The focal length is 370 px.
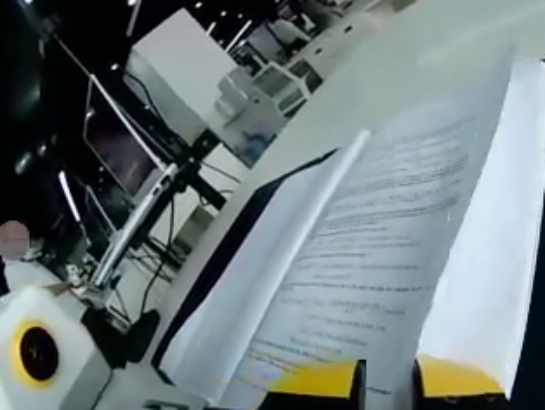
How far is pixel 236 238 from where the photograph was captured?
1.613 feet

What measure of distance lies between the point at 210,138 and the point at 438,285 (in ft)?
14.91

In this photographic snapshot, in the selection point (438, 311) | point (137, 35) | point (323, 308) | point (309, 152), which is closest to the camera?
point (438, 311)

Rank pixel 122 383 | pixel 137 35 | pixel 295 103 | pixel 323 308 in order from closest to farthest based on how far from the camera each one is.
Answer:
pixel 122 383 → pixel 323 308 → pixel 295 103 → pixel 137 35

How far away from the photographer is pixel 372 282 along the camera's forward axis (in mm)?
184

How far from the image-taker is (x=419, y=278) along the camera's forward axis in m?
0.16

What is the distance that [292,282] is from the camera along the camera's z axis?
10.02 inches

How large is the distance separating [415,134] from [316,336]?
0.17 meters

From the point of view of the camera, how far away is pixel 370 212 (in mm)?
234

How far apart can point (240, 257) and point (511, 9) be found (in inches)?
17.22

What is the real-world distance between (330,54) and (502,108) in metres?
2.81

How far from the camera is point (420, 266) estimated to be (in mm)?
163

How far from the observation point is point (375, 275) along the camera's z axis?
18.6 cm

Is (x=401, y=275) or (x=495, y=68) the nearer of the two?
(x=401, y=275)

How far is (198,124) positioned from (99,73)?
3964mm

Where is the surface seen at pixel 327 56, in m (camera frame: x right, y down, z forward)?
(0.394, -1.204, 2.788)

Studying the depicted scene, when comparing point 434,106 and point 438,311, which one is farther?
point 434,106

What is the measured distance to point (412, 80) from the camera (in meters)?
0.40

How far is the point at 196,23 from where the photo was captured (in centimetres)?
473.1

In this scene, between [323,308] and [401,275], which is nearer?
[401,275]

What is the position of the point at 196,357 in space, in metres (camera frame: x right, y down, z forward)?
(-0.078, 0.139, 0.322)

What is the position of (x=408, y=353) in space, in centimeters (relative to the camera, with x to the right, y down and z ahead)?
(5.2, 6.1, 13.2)

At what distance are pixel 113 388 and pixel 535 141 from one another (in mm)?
258
